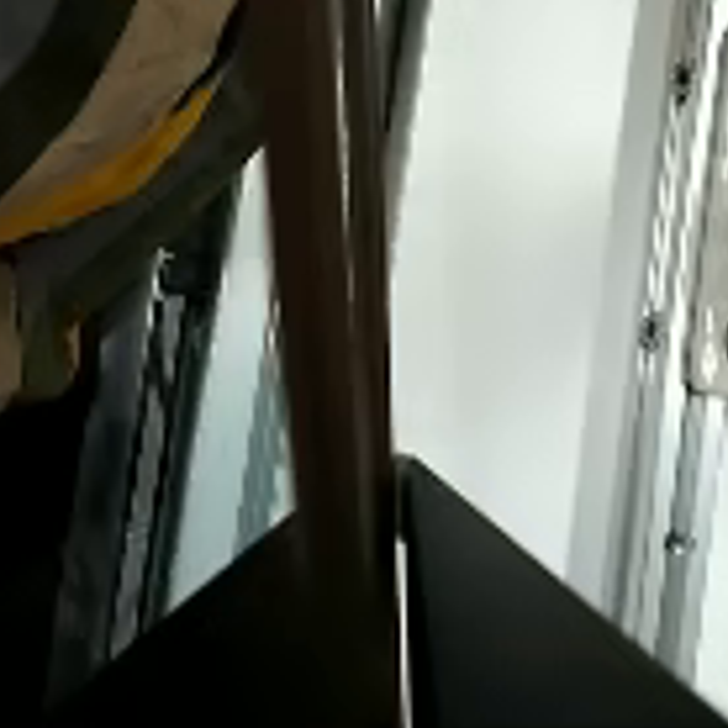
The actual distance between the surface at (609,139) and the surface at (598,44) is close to 1 in.
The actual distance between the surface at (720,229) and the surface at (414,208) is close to 3 in.
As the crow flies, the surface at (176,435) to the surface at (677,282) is 5 in.
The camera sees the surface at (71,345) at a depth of 11 in.
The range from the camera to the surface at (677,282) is 13 in.
